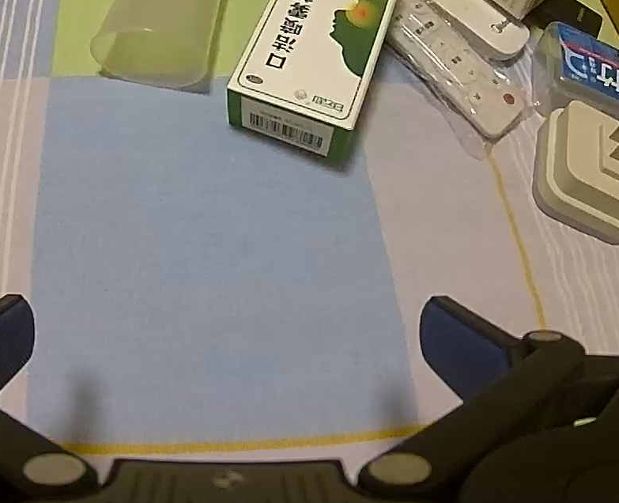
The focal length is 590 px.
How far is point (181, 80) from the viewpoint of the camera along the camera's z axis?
0.250m

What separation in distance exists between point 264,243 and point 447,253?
79 millimetres

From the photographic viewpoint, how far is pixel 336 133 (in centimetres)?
23.1

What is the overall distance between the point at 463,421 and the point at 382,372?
0.485ft

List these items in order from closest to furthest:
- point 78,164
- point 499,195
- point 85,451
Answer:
point 85,451, point 78,164, point 499,195

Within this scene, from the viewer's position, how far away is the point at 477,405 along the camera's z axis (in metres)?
0.079

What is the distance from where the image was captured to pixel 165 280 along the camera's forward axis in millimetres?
217

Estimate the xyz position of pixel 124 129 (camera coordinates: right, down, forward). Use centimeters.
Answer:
(-7.9, -5.2, 24.0)

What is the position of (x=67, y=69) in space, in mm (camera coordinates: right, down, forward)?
(-111, -83, 246)

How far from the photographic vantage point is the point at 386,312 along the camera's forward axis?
0.233 meters

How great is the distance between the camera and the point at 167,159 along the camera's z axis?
0.782 ft

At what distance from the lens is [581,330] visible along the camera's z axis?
0.248m

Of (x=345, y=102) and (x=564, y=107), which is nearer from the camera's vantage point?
(x=345, y=102)

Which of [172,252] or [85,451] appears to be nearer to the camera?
[85,451]

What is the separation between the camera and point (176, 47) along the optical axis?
9.66 inches

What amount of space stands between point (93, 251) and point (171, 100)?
8.0 centimetres

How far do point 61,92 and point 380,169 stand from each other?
148 mm

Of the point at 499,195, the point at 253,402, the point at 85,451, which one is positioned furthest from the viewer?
the point at 499,195

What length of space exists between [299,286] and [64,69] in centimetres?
14.6

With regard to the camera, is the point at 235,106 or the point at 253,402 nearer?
the point at 253,402

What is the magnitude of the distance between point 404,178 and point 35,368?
172 mm

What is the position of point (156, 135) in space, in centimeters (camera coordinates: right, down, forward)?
(-6.5, -4.9, 24.2)

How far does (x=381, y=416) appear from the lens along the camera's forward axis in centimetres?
21.5
